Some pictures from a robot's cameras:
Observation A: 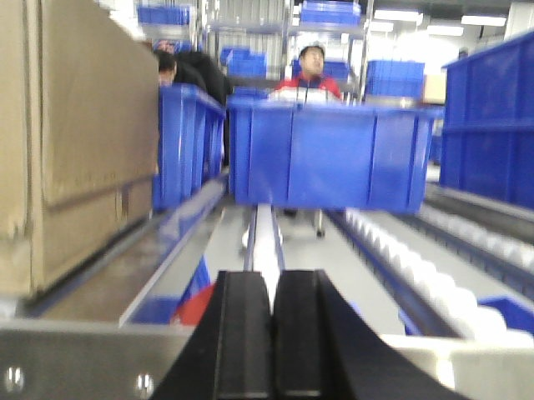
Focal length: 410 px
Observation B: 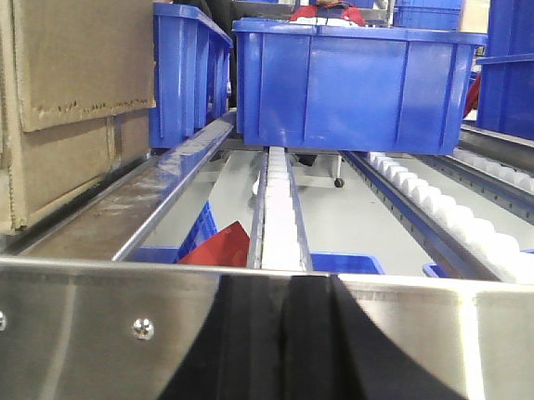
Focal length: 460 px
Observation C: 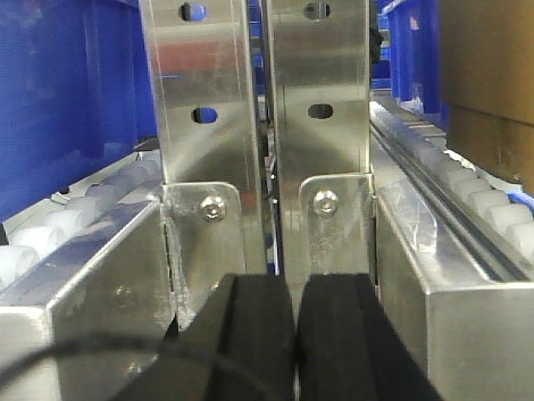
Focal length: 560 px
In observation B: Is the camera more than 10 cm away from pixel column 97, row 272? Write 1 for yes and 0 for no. 1
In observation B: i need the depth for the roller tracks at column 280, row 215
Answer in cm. 35.2 cm.
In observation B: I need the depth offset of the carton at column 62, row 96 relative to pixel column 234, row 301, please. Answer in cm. The gap is 22.0 cm.
